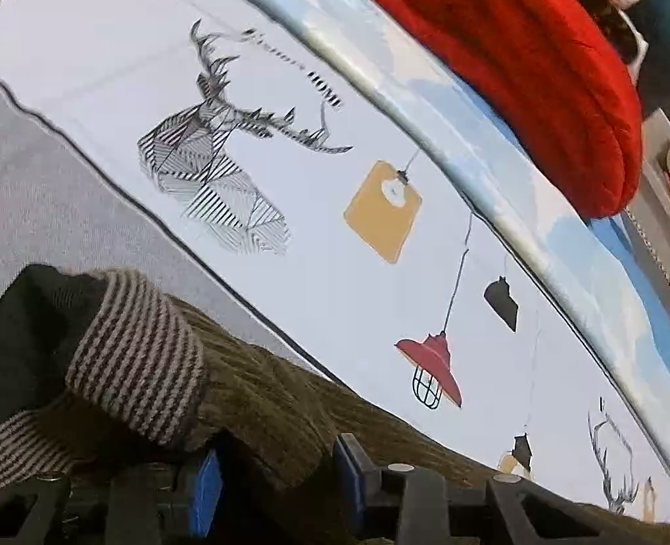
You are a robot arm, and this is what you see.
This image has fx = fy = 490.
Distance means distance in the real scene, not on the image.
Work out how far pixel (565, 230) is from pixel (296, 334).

Looks like 59.3 cm.

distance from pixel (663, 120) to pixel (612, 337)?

That's roughly 168.3 cm.

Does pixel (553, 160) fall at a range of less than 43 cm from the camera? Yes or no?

No.

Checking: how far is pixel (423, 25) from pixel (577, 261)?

Just about 44.4 cm.

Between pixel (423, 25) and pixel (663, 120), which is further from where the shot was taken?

Pixel (663, 120).

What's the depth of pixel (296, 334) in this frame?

30.6 cm, roughly.

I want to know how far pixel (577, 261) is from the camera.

Maybe 71.5 cm.

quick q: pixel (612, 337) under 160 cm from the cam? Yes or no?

Yes.

